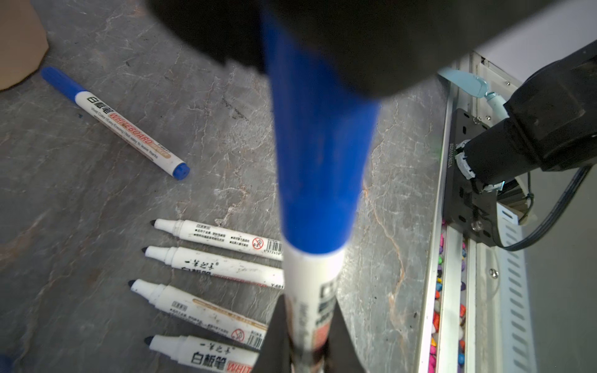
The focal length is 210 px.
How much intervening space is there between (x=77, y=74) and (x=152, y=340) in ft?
0.723

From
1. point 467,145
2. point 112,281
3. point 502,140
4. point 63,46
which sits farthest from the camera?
point 467,145

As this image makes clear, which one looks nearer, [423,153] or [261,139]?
[261,139]

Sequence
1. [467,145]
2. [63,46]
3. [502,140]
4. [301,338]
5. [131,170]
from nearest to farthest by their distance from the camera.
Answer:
[301,338], [131,170], [63,46], [502,140], [467,145]

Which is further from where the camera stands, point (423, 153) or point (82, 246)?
point (423, 153)

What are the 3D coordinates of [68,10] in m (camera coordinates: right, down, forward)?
(-0.233, -0.161, 0.209)

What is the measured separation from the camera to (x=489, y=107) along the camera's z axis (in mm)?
369

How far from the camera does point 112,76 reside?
0.196 meters

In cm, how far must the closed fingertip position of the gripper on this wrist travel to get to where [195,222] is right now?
10.8

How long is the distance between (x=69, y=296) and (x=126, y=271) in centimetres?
3.0

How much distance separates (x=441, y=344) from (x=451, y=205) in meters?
0.135

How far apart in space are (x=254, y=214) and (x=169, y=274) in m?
0.073

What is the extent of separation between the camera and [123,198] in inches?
6.34

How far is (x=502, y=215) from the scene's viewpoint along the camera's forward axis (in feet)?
0.908

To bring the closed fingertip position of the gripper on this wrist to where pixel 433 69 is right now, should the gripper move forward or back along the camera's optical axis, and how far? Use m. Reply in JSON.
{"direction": "back", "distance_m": 0.069}

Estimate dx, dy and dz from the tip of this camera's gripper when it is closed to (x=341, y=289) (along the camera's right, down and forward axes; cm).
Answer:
(3.5, 3.5, 8.8)

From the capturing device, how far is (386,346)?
175 millimetres

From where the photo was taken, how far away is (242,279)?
15.4 cm

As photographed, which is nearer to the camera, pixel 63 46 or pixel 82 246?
pixel 82 246

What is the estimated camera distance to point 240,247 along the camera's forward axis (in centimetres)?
16.0

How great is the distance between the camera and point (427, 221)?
238mm

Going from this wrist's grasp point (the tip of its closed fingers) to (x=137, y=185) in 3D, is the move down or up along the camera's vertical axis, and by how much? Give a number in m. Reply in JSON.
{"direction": "up", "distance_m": 0.050}

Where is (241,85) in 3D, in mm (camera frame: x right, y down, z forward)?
(-68, -103, 235)

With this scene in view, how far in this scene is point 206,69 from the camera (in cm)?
23.0

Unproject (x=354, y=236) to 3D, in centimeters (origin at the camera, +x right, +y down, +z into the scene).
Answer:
(5.1, 4.8, 20.5)

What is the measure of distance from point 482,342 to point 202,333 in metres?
0.254

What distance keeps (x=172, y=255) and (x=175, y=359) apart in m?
0.058
